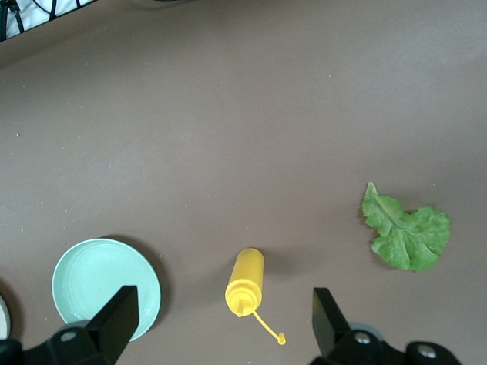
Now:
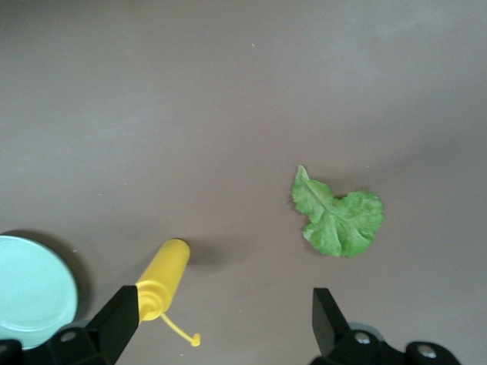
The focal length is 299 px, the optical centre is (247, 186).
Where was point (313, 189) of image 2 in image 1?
[382, 204]
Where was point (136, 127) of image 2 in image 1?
[222, 146]
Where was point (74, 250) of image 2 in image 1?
[159, 255]
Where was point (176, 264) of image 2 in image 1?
[259, 268]
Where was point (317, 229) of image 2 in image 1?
[385, 242]
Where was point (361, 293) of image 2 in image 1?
[428, 308]
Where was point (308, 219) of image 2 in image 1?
[377, 232]
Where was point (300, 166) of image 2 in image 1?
[370, 183]
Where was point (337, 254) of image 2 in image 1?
[407, 267]
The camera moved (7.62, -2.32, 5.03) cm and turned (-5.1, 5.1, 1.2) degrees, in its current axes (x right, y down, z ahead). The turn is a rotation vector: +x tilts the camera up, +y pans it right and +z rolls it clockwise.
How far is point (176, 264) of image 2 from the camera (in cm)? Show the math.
In image 1: (259, 268)
Lens distortion: small
Corrected for the turn = (259, 268) rotated by (5.1, -5.1, -1.2) degrees = (234, 240)
Parallax in x = 234 − 176 = 58 px
Pixels from centre = 234 − 247 = -13 px
Depth = (focal length × move right − pixels from centre × move ahead) ÷ parallax = (299 × 7.62 − (-13) × 5.03) ÷ 58 = (2278.38 − (-65.39)) ÷ 58 = 2343.77 ÷ 58 = 40.4 cm
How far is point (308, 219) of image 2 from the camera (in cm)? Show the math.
In image 1: (377, 232)
Lens distortion: small
Corrected for the turn = (377, 232) rotated by (5.1, -5.1, -1.2) degrees = (346, 202)
Parallax in x = 346 − 308 = 38 px
Pixels from centre = 346 − 247 = 99 px
Depth = (focal length × move right − pixels from centre × move ahead) ÷ parallax = (299 × 7.62 − 99 × 5.03) ÷ 38 = (2278.38 − 497.97) ÷ 38 = 1780.41 ÷ 38 = 46.9 cm
